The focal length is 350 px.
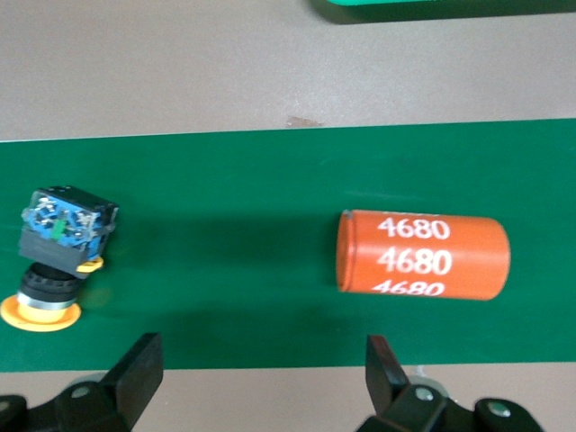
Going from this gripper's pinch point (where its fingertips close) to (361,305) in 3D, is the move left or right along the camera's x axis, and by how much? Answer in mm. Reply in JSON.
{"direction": "right", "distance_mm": 54}

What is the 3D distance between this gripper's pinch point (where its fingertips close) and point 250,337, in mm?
57

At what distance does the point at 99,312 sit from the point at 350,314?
0.516ft

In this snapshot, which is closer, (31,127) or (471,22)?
(471,22)

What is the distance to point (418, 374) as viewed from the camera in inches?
11.67

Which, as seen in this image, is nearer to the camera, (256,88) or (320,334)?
(320,334)

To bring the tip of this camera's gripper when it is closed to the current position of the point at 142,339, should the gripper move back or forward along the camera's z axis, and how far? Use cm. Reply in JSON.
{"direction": "back", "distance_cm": 2.3}

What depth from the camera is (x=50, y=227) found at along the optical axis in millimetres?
184

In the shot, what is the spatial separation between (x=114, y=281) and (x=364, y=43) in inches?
9.36

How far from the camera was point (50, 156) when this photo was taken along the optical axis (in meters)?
0.203

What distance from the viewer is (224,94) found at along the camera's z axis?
0.265 metres

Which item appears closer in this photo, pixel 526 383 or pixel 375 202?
pixel 375 202

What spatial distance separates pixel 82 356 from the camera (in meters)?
0.222

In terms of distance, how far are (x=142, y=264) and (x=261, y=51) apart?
0.569 ft

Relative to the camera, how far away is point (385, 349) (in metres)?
0.133

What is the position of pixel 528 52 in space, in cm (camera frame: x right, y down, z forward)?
(17.5, -12.1, 25.3)

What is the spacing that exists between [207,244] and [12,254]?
12.2cm

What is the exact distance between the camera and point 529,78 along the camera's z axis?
0.256 meters

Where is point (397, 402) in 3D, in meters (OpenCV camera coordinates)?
(0.031, 0.055, 0.102)

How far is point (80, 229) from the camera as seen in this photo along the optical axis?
0.606ft

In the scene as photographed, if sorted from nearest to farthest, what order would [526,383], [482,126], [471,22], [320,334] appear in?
1. [482,126]
2. [320,334]
3. [471,22]
4. [526,383]

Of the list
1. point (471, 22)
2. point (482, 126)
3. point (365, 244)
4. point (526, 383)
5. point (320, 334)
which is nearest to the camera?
point (365, 244)

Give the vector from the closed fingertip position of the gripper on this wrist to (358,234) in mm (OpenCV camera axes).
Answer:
(45, -51, 9)

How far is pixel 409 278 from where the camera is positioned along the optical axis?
174 millimetres

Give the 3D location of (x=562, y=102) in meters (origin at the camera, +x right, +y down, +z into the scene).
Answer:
(0.203, -0.086, 0.258)

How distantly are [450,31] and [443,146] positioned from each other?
0.116 metres
